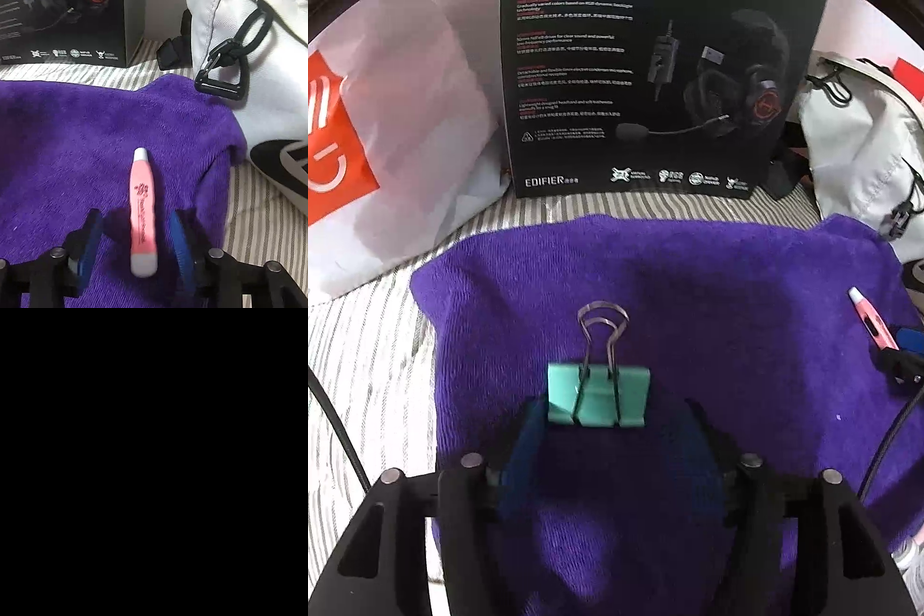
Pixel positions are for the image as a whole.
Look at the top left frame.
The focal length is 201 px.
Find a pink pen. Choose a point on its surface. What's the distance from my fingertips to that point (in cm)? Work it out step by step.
Where the fingertips would meet: pixel (138, 218), depth ≈ 12.9 cm
Pink pen: pixel (143, 208), depth ≈ 12.5 cm
Forward = object depth - fingertip depth = 12.5 - 12.9 = -0.4 cm
Right of the fingertips ≈ 0.3 cm
Down from the fingertips ≈ -0.8 cm
Distance = √(forward² + right² + down²) = √((-0.4)² + 0.3² + (-0.8)²) = 0.9 cm
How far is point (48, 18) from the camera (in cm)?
16.9
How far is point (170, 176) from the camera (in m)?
0.144
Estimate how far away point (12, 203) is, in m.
0.136
